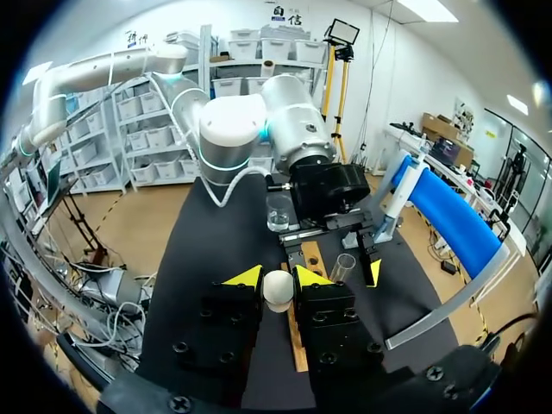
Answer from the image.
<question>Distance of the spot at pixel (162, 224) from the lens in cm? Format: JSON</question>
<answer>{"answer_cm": 149}</answer>
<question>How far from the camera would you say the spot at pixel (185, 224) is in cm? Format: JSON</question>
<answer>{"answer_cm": 49}</answer>
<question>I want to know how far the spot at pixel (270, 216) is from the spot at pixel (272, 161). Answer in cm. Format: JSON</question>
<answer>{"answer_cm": 157}</answer>
